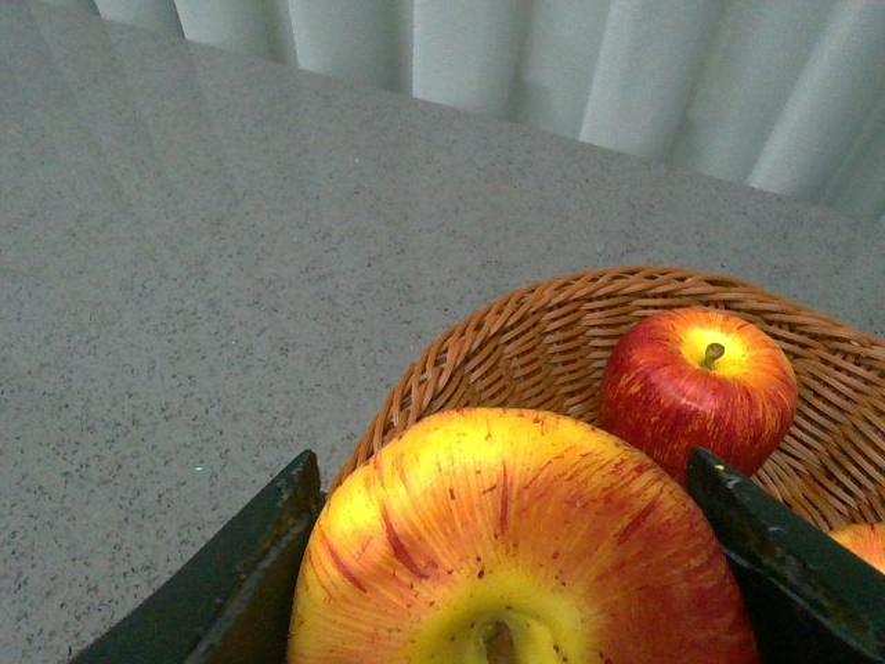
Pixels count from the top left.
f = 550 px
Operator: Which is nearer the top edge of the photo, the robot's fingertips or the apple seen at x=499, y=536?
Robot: The robot's fingertips.
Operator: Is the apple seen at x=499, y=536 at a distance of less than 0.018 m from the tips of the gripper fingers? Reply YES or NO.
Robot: NO.
